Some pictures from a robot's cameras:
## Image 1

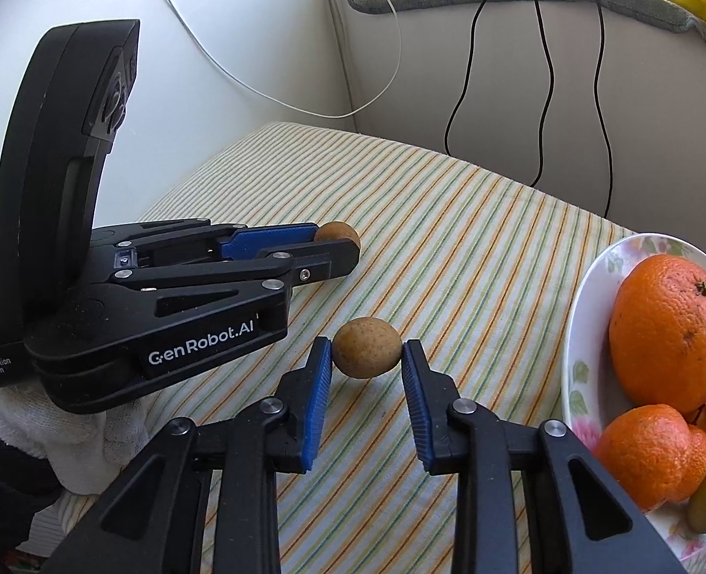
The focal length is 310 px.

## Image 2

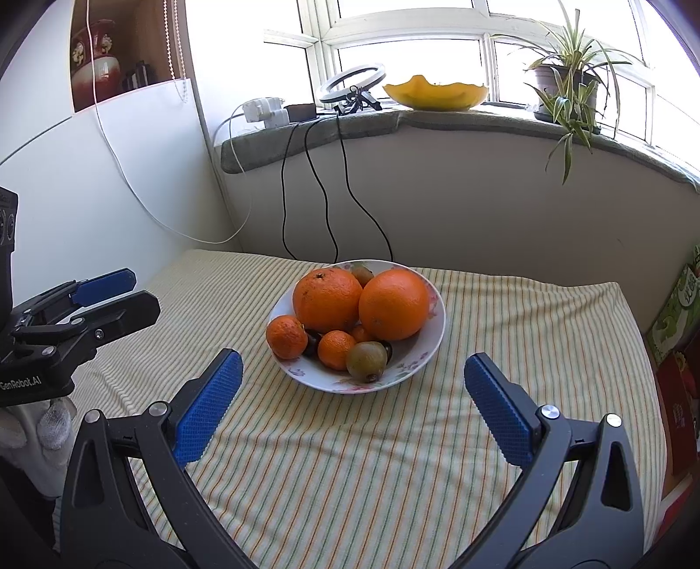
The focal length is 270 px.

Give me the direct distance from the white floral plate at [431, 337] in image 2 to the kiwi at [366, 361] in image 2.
Approximately 0.068 m.
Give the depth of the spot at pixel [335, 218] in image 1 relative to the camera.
Close to 0.209 m.
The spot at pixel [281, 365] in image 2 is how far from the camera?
It's about 0.223 m away.
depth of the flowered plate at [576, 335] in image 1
Approximately 0.099 m.
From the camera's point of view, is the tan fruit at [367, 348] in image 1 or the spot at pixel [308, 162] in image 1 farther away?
The spot at pixel [308, 162] in image 1, by depth.
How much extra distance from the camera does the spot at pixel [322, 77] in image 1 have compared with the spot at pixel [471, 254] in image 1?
About 0.213 m.
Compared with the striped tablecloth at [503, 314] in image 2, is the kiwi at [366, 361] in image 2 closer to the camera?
yes
